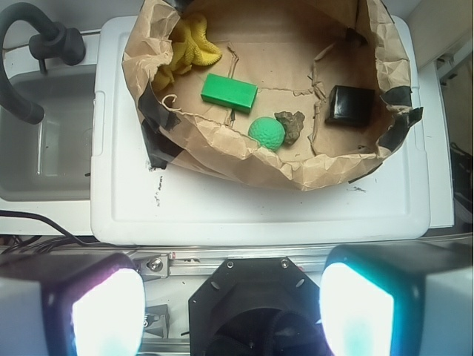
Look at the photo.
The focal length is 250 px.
the black box at column 350, row 104 broader than 10 cm

nope

Estimate how far from the lens the black box at column 350, row 104 is. (in cm)

27.0 cm

